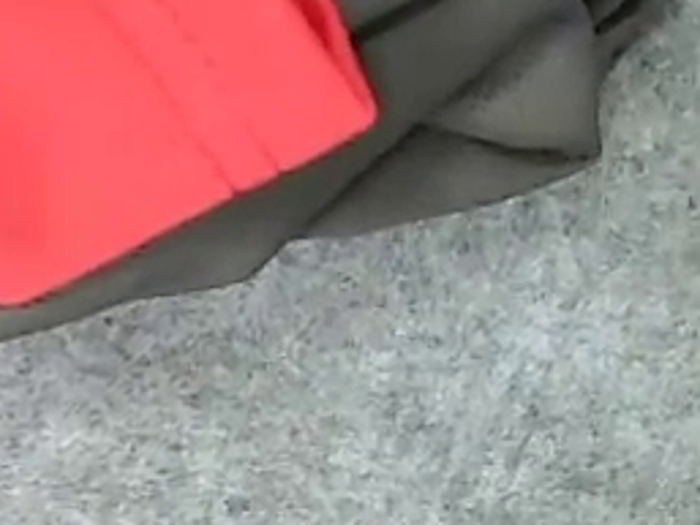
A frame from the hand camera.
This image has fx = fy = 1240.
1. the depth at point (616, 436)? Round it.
21 centimetres
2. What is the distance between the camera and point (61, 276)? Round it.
14 centimetres
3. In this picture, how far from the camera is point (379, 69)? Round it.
14 centimetres
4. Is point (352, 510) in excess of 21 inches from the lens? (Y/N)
N
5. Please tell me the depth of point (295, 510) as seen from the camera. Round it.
22 centimetres
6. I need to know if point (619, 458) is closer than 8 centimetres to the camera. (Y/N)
N
